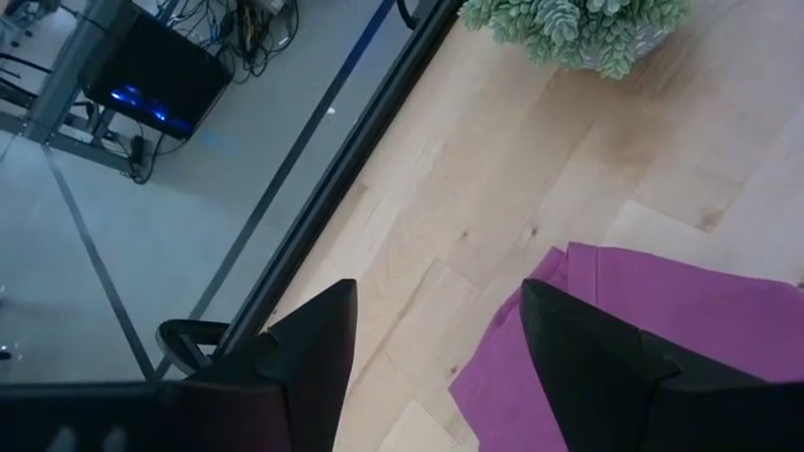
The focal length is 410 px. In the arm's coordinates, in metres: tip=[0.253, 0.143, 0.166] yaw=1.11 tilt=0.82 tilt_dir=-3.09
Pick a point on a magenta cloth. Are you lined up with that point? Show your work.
Magenta cloth: pixel (730, 315)
Spot straight below the gripper: (554, 342)
Gap right in the image ≈ 0.087 m
Gap up in the image ≈ 0.005 m
Image right, in the arm's axes = (cos(yaw), sin(yaw)) = (cos(1.11), sin(1.11)) = (0.445, 0.896)
Image up, in the arm's axes = (-sin(yaw), cos(yaw)) = (-0.896, 0.445)
Move = gap right * image right + gap up * image up = 0.087 * (0.445, 0.896) + 0.005 * (-0.896, 0.445) = (0.034, 0.080) m
New position = tip + move = (0.253, 0.143) + (0.034, 0.080) = (0.287, 0.223) m
Distance to move = sqrt(0.034^2 + 0.080^2) = 0.087 m
Lined up (within 0.02 m)? 0.087 >= 0.02, so no
